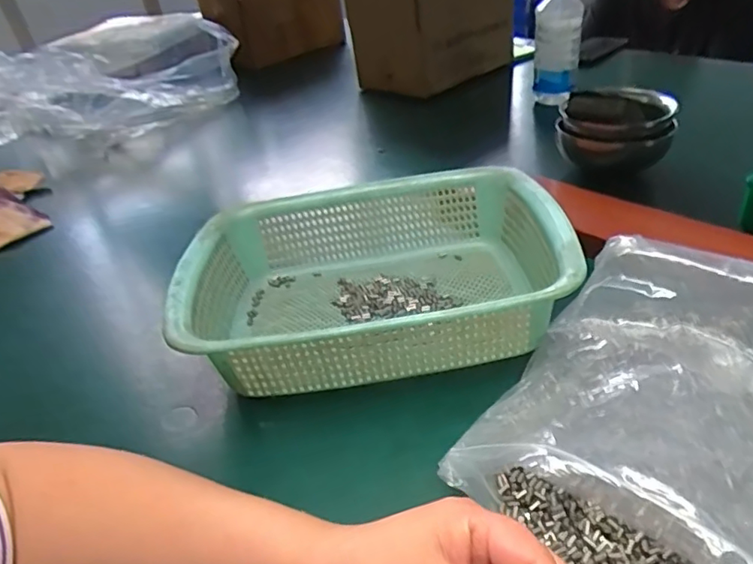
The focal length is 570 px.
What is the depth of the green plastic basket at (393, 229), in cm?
47.0
